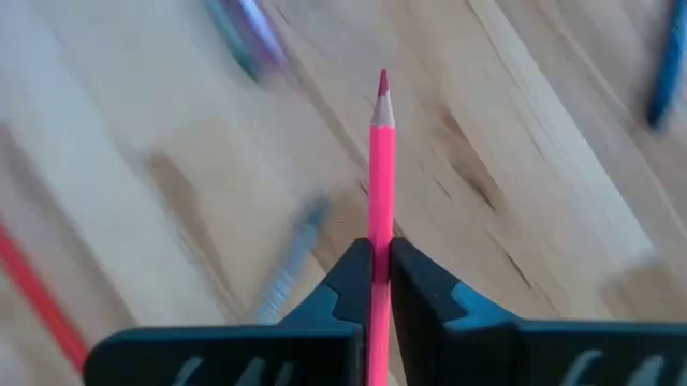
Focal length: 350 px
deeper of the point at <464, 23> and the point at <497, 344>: the point at <464, 23>
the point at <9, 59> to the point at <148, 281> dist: 12.5 centimeters
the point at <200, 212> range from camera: 16.1 centimeters
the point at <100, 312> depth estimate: 16.4 centimeters
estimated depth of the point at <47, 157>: 16.4 centimeters
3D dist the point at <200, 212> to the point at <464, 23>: 14.8 centimeters
